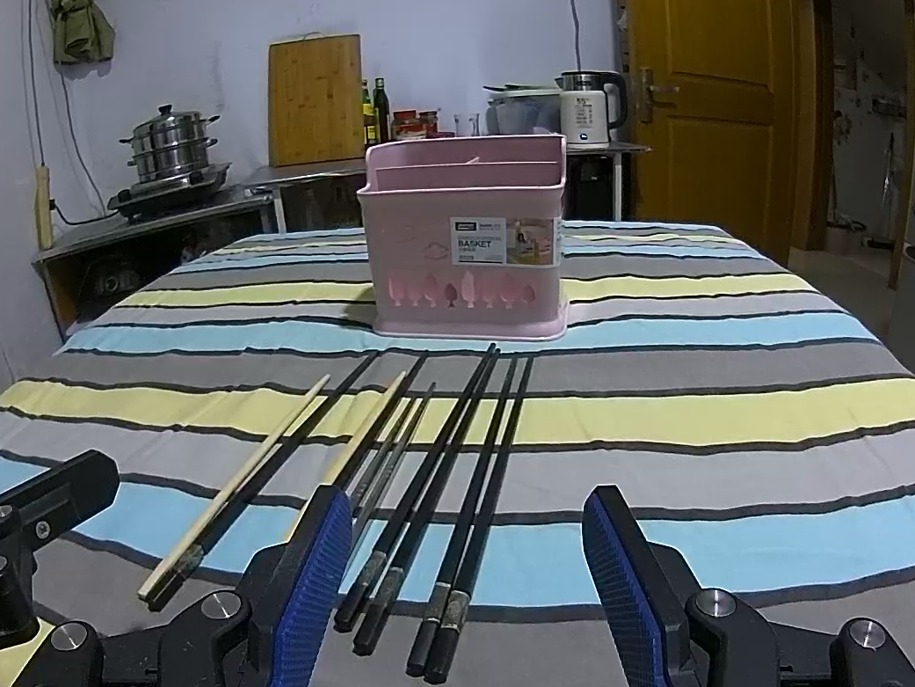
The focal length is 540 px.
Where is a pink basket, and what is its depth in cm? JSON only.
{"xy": [459, 215], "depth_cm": 35.7}
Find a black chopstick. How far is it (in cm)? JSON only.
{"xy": [445, 644], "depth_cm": 17.2}
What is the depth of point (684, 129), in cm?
161.8
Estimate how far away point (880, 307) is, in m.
2.131
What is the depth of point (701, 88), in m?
1.565
